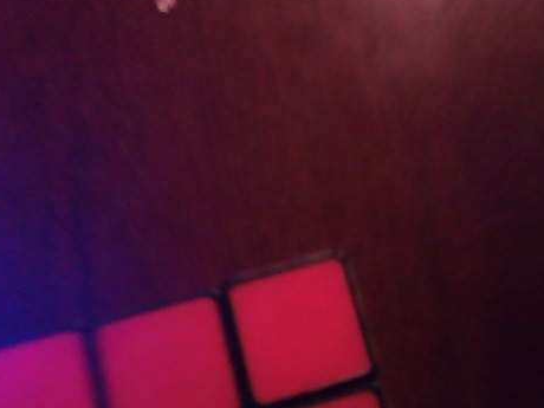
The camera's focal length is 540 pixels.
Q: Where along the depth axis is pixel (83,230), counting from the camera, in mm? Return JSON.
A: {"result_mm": 146}
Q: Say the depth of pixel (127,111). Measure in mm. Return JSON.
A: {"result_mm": 151}
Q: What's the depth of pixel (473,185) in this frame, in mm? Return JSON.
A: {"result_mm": 143}
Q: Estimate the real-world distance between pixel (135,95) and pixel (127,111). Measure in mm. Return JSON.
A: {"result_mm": 5}
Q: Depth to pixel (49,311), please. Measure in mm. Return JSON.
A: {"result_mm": 143}
